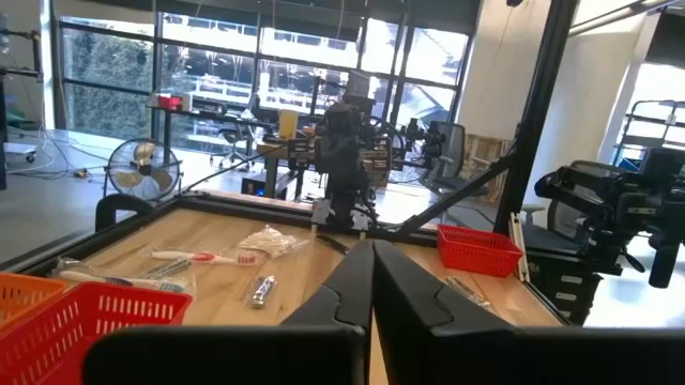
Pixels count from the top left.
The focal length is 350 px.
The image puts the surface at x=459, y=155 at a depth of 11 ft.
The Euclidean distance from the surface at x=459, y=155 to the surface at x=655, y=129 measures 7 ft.
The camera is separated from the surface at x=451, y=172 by 12 ft.
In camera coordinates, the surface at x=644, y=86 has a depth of 12 ft.
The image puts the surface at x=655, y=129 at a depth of 12 ft.
